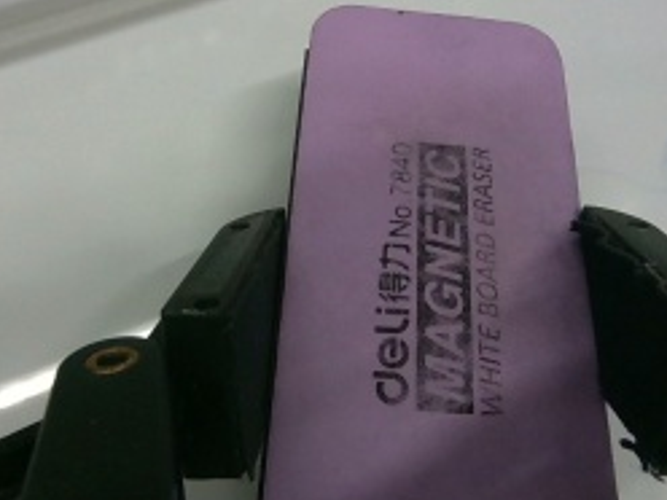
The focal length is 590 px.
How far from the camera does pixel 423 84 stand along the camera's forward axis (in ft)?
0.321

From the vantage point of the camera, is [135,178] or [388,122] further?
[135,178]

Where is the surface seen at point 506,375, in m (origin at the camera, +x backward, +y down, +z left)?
(-0.080, 0.017, -0.024)

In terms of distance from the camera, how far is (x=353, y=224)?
87 mm

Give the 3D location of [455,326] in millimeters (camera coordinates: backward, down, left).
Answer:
(-82, 11, -17)

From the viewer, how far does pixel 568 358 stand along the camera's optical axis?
0.265ft

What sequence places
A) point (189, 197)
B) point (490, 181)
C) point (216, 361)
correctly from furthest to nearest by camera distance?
1. point (189, 197)
2. point (490, 181)
3. point (216, 361)

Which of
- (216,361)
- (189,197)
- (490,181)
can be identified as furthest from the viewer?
(189,197)

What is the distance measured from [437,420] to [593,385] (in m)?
0.023

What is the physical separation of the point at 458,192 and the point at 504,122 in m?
0.016

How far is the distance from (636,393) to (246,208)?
87 millimetres

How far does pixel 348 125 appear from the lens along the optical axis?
95 millimetres

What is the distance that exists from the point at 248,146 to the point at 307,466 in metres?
0.083

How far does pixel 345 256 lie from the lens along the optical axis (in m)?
0.085

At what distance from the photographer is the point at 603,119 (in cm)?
14.0

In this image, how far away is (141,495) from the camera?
0.162 ft

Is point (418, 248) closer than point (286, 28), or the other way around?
point (418, 248)

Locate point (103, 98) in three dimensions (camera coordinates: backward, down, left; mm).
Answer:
(-143, -37, 55)

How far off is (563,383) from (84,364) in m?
0.061

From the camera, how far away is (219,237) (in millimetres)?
87

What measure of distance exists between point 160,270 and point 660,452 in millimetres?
97

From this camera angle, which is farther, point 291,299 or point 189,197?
point 189,197

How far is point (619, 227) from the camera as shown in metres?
0.083
